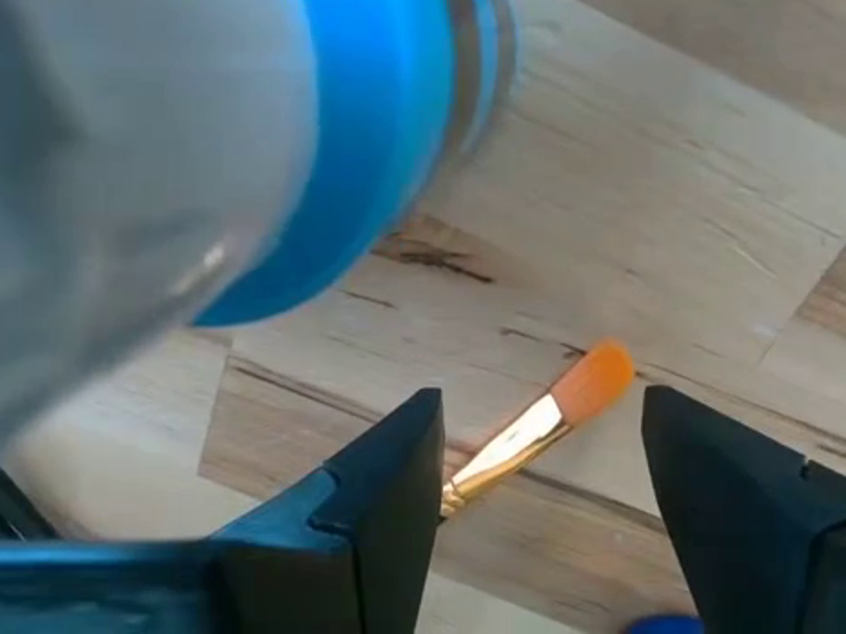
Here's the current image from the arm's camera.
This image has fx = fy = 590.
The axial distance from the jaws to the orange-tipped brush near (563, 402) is 0.5 in.
